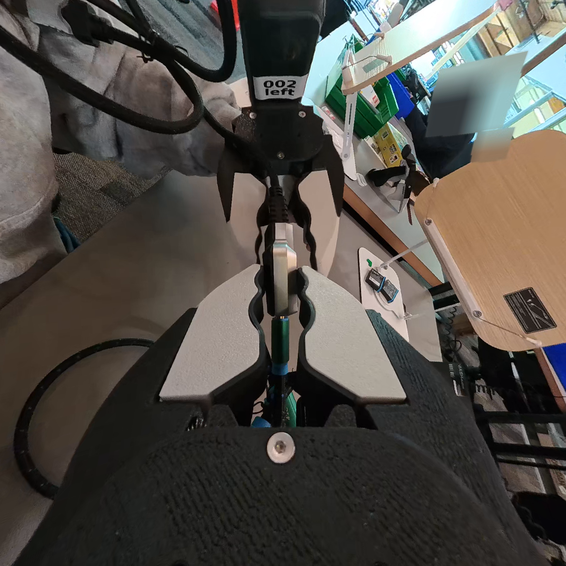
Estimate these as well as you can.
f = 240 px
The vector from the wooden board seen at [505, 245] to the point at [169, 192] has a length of 560mm.
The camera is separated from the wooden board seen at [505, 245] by 416mm.
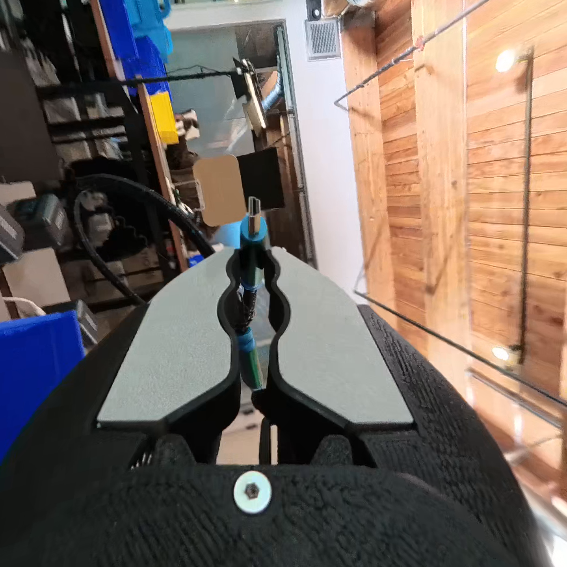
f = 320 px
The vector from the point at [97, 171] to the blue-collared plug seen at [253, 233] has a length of 1828mm.
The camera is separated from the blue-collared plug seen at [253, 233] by 125mm.
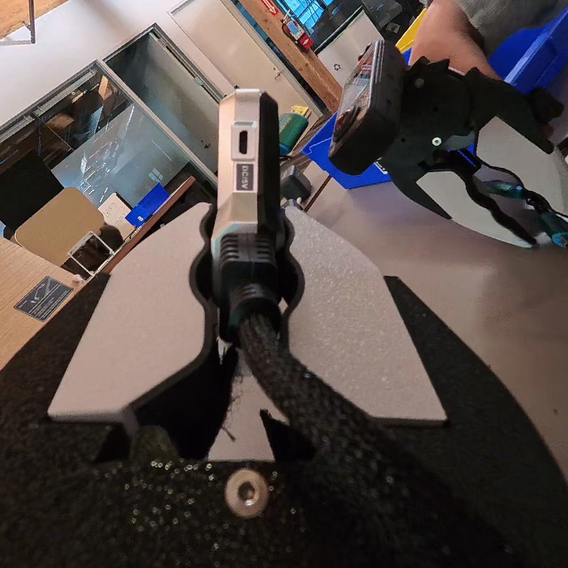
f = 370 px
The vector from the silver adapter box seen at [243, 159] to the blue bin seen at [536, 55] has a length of 442mm.
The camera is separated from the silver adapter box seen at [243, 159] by 98mm.
